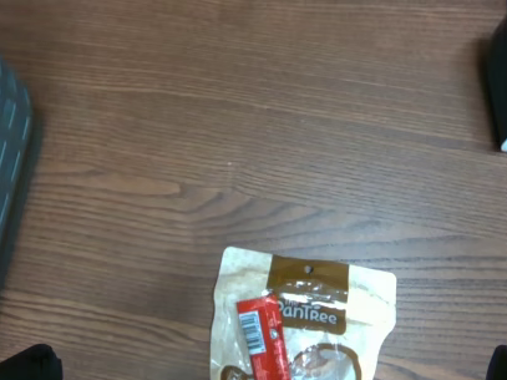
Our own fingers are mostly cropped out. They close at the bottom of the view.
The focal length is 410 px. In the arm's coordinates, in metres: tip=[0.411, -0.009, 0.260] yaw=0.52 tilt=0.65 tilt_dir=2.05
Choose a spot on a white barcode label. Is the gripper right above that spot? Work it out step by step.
White barcode label: pixel (248, 318)
Going straight down, the gripper lands at: (257, 325)
Offset right in the image ≈ -0.007 m
Offset up in the image ≈ 0.005 m
Image right, in the arm's axes = (cos(yaw), sin(yaw)) = (cos(0.52), sin(0.52)) = (0.868, 0.497)
Image up, in the arm's axes = (-sin(yaw), cos(yaw)) = (-0.497, 0.868)
Move = offset right × image right + offset up × image up = -0.007 × (0.868, 0.497) + 0.005 × (-0.497, 0.868) = (-0.009, 0.001) m
New position = tip + move = (0.411, -0.009) + (-0.009, 0.001) = (0.402, -0.008) m
Length of the move = √((-0.009)² + 0.001²) = 0.009 m
Lined up (within 0.02 m)? 0.009 < 0.02, so yes
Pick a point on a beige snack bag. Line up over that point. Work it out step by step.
Beige snack bag: pixel (336, 297)
Going straight down, the gripper lands at: (257, 325)
Offset right in the image ≈ 0.068 m
Offset up in the image ≈ 0.024 m
Image right, in the arm's axes = (cos(yaw), sin(yaw)) = (cos(0.52), sin(0.52)) = (0.868, 0.497)
Image up, in the arm's axes = (-sin(yaw), cos(yaw)) = (-0.497, 0.868)
Move = offset right × image right + offset up × image up = 0.068 × (0.868, 0.497) + 0.024 × (-0.497, 0.868) = (0.047, 0.055) m
New position = tip + move = (0.411, -0.009) + (0.047, 0.055) = (0.458, 0.046) m
Length of the move = √(0.047² + 0.055²) = 0.072 m
Lined up already (within 0.02 m)? 0.072 ≥ 0.02, so no
